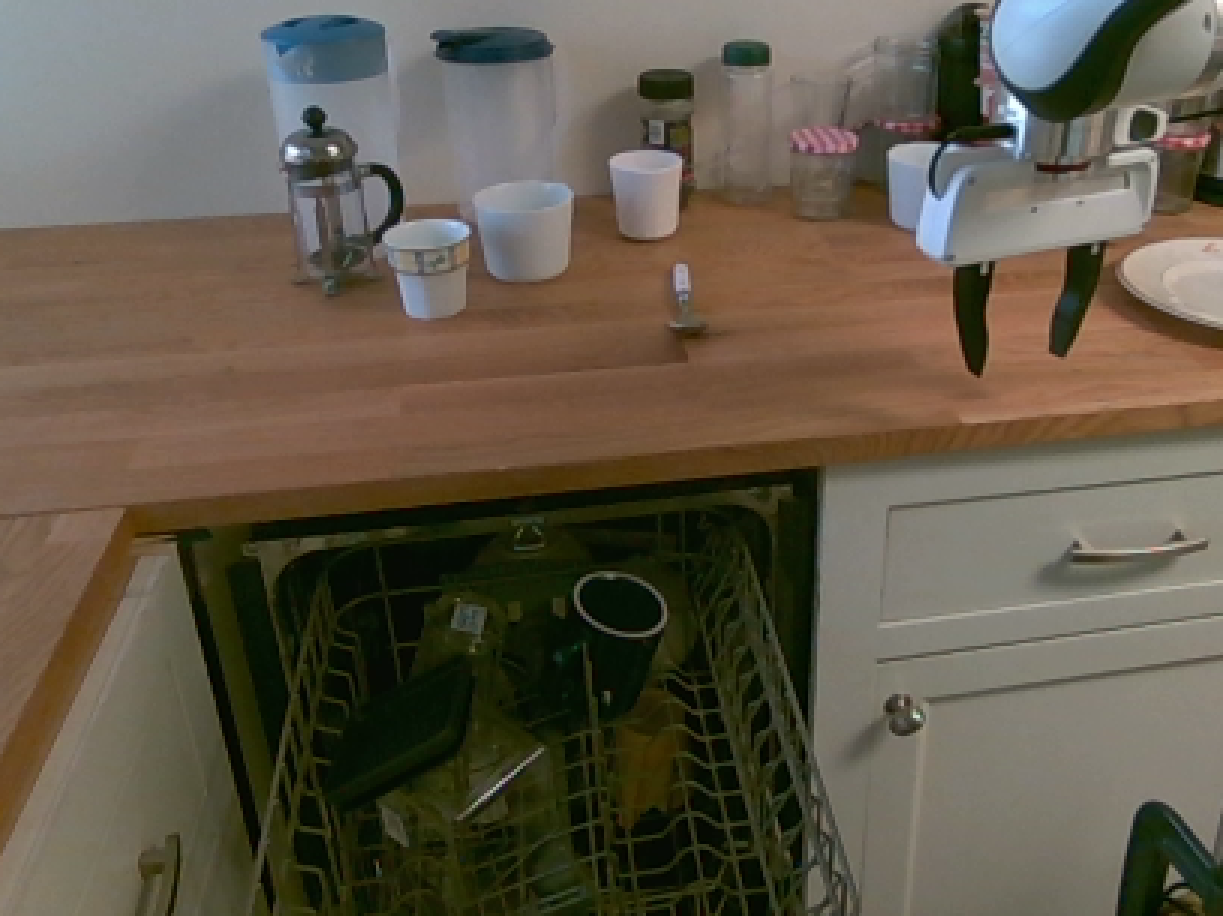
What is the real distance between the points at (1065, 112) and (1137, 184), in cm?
22.5
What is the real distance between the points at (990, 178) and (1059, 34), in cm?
16.7
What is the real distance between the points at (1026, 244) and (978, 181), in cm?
7.3
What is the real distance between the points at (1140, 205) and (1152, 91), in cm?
20.5
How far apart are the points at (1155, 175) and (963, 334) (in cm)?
18.5
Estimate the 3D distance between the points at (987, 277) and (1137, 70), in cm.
22.0
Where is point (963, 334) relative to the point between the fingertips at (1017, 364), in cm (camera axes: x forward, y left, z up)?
-3.0, 4.8, 2.4
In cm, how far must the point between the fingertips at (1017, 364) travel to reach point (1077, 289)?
7.4
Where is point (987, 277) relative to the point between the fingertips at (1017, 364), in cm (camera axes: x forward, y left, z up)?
-6.2, 3.8, 6.5
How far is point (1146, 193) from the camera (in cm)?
90.9
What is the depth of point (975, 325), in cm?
89.4
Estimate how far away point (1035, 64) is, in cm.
69.9
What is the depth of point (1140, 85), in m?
0.71
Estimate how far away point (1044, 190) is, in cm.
86.9
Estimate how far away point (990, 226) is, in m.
0.86
